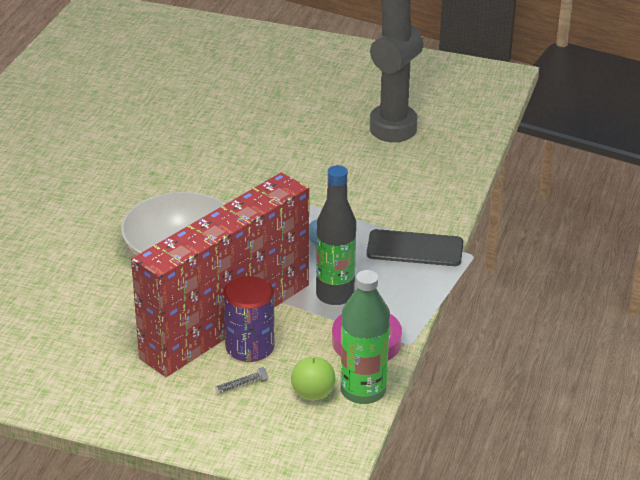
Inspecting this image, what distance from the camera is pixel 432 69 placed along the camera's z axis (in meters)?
2.970

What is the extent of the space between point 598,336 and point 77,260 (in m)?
1.649

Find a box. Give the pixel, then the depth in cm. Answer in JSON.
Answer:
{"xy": [212, 261], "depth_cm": 221.9}

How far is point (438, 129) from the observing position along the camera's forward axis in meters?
2.800

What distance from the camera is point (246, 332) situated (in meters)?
2.249

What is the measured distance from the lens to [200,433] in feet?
7.108

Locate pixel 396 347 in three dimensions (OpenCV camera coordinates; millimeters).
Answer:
(113, 159, 2293)

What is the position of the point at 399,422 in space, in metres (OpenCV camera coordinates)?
(0.179, 0.411, 3.482)

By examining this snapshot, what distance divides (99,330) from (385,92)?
2.336 ft

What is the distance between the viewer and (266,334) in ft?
7.430

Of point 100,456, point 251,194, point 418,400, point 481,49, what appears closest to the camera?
point 100,456

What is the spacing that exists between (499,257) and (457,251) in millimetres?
1500

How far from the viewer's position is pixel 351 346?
2161mm

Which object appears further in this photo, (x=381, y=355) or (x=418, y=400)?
(x=418, y=400)

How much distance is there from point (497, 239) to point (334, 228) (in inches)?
63.75

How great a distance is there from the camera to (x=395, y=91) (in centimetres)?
271.7

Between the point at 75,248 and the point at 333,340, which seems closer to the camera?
the point at 333,340

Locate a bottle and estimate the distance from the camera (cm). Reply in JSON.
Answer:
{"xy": [365, 342], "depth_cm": 214.8}

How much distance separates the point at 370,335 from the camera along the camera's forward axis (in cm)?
214.1
